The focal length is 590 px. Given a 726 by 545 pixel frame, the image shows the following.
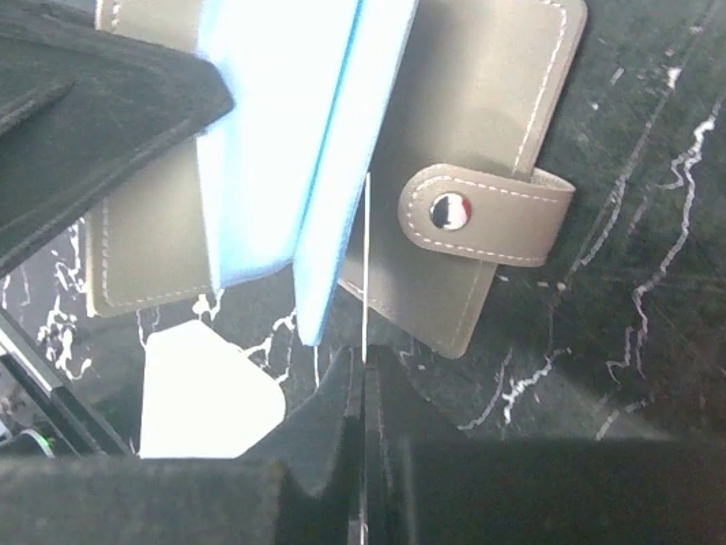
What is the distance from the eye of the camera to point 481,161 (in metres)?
0.159

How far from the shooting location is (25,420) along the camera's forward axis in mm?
447

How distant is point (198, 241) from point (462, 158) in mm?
76

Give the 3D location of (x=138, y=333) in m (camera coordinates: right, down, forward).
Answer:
(-0.121, 0.033, 0.319)

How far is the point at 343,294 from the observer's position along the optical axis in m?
0.216

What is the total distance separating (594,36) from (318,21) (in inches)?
2.63

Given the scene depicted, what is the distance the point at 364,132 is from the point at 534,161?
48 mm

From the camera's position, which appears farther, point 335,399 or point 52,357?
point 52,357

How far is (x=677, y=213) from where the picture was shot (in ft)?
0.459

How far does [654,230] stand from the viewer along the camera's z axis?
144mm

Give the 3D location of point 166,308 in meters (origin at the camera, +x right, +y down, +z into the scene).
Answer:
(-0.097, 0.018, 0.293)

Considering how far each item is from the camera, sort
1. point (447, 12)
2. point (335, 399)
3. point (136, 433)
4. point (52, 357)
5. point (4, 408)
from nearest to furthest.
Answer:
point (335, 399) < point (447, 12) < point (136, 433) < point (52, 357) < point (4, 408)

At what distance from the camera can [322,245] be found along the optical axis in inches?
6.06

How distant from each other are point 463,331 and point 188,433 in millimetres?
150

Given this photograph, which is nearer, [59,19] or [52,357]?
[59,19]

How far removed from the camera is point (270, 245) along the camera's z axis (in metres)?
0.170

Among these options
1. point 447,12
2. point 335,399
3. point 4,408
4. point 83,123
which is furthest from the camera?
point 4,408

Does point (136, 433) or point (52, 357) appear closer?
point (136, 433)

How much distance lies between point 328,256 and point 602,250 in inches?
2.82

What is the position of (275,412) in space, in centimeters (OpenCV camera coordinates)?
(-3.7, 5.9, 24.8)

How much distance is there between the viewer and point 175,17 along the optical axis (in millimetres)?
133

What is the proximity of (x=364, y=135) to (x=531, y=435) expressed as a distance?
4.18 inches

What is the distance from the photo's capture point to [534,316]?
0.170 metres
